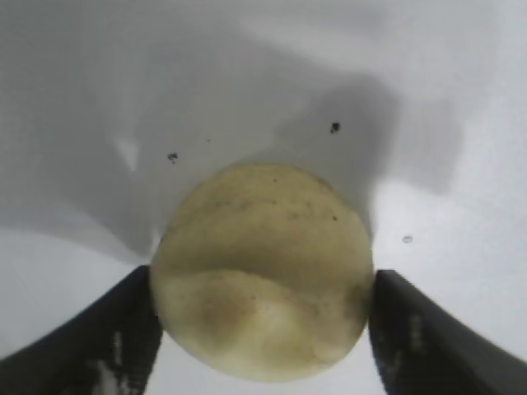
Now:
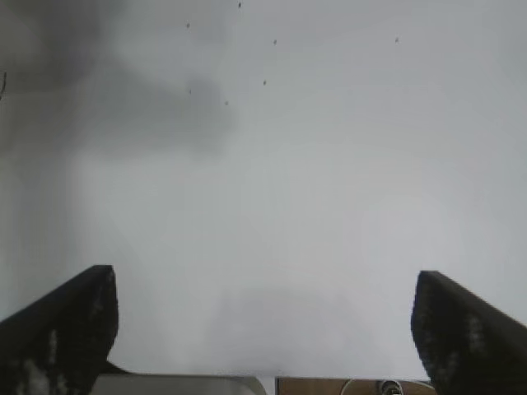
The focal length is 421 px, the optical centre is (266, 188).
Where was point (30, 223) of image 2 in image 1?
out of view
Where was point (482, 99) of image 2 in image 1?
out of view
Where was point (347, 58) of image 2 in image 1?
out of view
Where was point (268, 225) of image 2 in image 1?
out of view
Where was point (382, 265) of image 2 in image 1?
out of view
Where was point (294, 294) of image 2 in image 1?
out of view
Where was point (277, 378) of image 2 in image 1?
out of view
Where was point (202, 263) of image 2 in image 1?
out of view
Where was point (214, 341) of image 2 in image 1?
out of view
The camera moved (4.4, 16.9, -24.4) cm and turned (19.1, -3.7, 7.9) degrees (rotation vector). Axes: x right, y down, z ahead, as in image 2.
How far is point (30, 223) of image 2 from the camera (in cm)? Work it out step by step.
Same point in image 1: out of view, so can't triangulate
Depth: about 37.8 cm
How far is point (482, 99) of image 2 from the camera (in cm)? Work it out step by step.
Same point in image 1: out of view, so can't triangulate
Depth: about 35.0 cm
